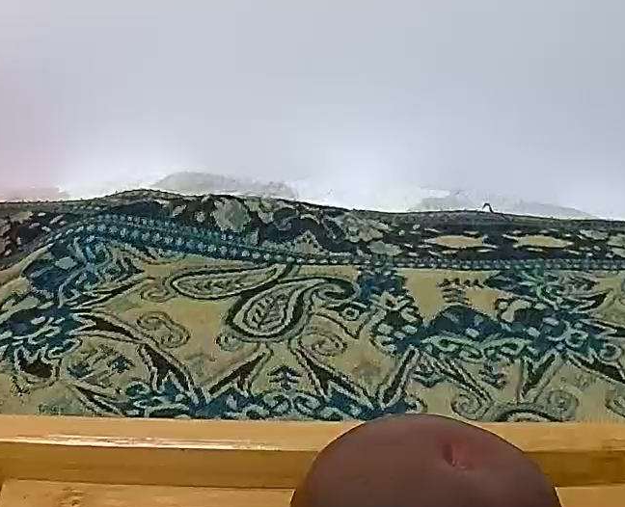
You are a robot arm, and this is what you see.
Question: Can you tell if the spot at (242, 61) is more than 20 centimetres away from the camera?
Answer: yep

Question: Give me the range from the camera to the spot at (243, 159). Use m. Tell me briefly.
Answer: Relative to the camera, the spot at (243, 159) sits at a depth of 0.485 metres.

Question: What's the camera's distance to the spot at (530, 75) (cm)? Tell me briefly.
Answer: Looking through the camera, the spot at (530, 75) is about 45.8 centimetres away.

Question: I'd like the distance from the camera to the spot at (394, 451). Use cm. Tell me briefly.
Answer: The spot at (394, 451) sits 13.9 centimetres from the camera.

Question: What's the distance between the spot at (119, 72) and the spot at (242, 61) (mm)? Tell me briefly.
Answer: The spot at (119, 72) and the spot at (242, 61) sit about 83 millimetres from each other.

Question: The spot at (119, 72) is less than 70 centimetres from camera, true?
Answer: yep

